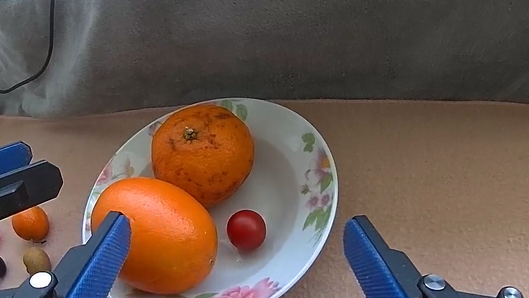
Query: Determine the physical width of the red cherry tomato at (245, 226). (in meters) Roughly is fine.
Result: Roughly 0.02 meters.
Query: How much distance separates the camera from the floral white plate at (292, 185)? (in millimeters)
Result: Roughly 198 millimeters.
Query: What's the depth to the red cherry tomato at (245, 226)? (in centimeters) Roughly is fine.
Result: Roughly 17 centimeters.
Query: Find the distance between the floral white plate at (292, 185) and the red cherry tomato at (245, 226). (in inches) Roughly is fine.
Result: Roughly 2 inches.
